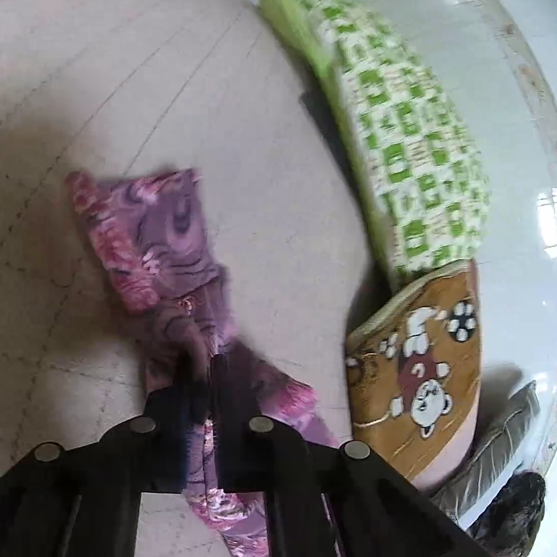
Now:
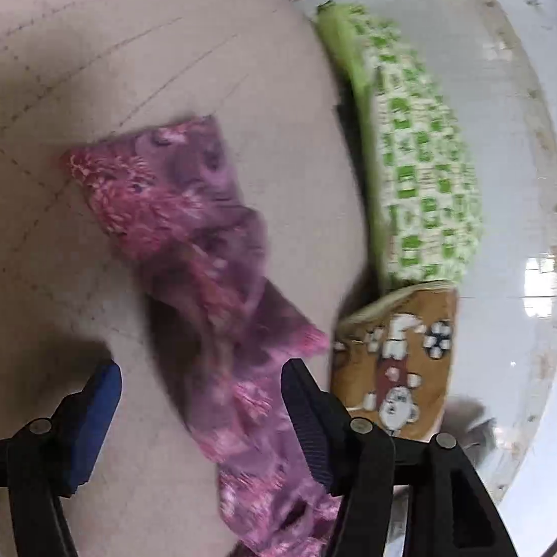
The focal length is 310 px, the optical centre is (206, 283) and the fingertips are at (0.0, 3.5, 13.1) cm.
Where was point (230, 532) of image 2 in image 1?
out of view
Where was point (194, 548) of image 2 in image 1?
out of view
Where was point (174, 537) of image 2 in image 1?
out of view
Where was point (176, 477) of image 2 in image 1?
[178, 550]
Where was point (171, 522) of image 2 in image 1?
out of view
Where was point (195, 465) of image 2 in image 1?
[197, 538]
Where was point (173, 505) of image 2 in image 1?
out of view
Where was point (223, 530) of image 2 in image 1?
out of view
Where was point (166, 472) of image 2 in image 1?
[167, 549]
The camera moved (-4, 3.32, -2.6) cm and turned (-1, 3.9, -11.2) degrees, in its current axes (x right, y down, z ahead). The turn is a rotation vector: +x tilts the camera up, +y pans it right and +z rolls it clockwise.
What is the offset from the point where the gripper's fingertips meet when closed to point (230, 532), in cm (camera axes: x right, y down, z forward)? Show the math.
Same point in image 1: out of view, so can't triangulate
Depth ≈ 20.3 cm
Right of the camera ≈ 2.1 cm
Down from the camera ≈ 21.5 cm
From the fingertips = (right, down, depth) - fingertips = (2.1, 21.5, 20.3) - (0.0, 3.5, 13.1) = (2.1, 18.0, 7.2) cm
Would closing now pinch that exact spot? no
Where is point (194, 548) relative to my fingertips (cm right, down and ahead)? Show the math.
Same point in image 1: out of view, so can't triangulate
Depth ≈ 17.1 cm
Right of the camera ≈ -0.9 cm
Down from the camera ≈ 20.2 cm
From the fingertips = (right, down, depth) - fingertips = (-0.9, 20.2, 17.1) - (0.0, 3.5, 13.1) = (-0.9, 16.7, 4.0) cm
Would closing now pinch that exact spot? no
